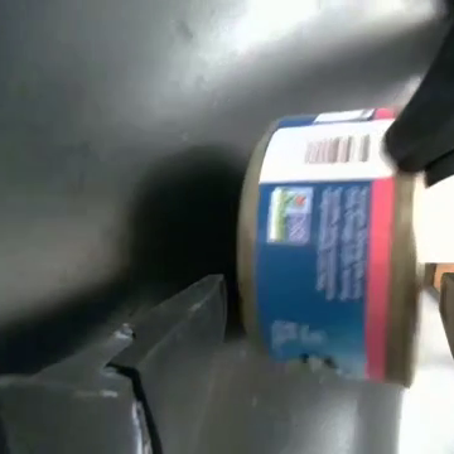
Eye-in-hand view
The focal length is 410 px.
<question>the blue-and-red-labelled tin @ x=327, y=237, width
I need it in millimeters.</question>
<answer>43</answer>
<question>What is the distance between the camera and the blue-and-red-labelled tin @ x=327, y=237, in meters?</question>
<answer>0.095</answer>
